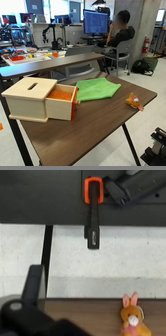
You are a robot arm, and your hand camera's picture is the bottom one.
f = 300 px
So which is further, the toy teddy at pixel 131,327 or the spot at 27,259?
the spot at 27,259
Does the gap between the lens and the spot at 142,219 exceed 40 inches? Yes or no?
no
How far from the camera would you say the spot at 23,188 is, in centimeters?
51.1 centimeters
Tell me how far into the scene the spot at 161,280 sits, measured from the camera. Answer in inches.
53.8 inches
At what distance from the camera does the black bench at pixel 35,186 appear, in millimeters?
511 millimeters
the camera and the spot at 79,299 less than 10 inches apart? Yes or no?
no
